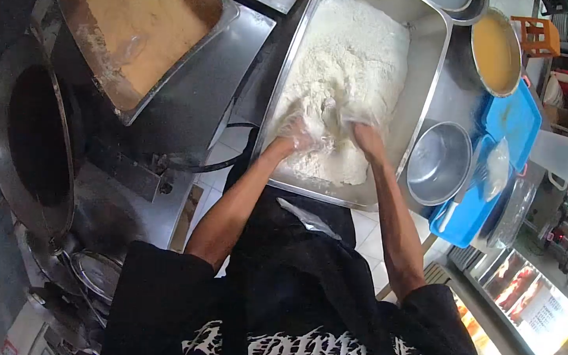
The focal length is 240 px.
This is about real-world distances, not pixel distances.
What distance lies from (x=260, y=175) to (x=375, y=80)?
38.7cm

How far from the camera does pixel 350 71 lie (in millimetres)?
533

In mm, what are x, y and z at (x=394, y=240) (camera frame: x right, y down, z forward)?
(203, 119, 405)

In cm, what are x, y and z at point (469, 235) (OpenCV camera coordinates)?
(79.4, 26.5, 79.5)

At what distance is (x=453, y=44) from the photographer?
0.527 meters

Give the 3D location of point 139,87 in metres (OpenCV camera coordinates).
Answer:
(-0.349, -0.208, 0.474)

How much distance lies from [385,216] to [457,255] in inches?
83.66

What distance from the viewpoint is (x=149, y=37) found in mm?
437

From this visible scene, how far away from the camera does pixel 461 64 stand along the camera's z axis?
0.557m

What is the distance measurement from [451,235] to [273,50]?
92.5cm

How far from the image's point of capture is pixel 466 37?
0.515 meters

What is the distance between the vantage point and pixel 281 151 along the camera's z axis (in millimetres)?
447

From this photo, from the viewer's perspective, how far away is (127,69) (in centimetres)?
45.2

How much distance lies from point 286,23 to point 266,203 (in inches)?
16.83

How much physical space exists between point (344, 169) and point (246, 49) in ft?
1.268

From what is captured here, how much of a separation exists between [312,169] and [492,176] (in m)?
0.680

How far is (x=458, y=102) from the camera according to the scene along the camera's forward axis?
1.941 feet

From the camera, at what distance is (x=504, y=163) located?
58.9 centimetres
